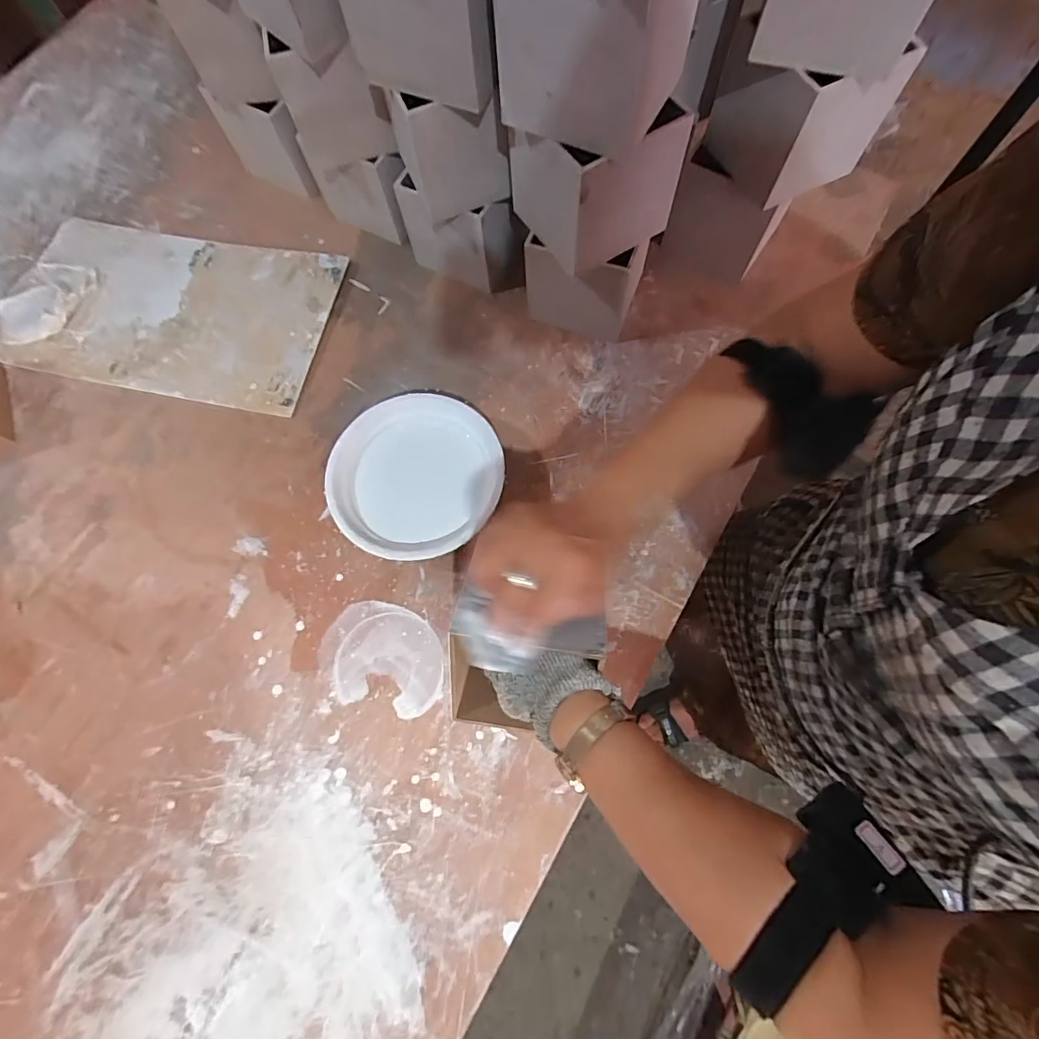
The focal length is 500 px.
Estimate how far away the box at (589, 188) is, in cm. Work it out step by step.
Endpoints: (510, 172), (681, 172)
True span ≈ 15.5 cm
Apparent span = 681 - 510 = 171 px
Depth = focal length * true span / apparent span = 500 * 15.5 / 171 = 45.3 cm
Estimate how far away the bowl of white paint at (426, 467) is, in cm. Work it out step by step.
Endpoints: (324, 477), (505, 477)
True span ≈ 18.6 cm
Apparent span = 505 - 324 = 181 px
Depth = focal length * true span / apparent span = 500 * 18.6 / 181 = 51.4 cm
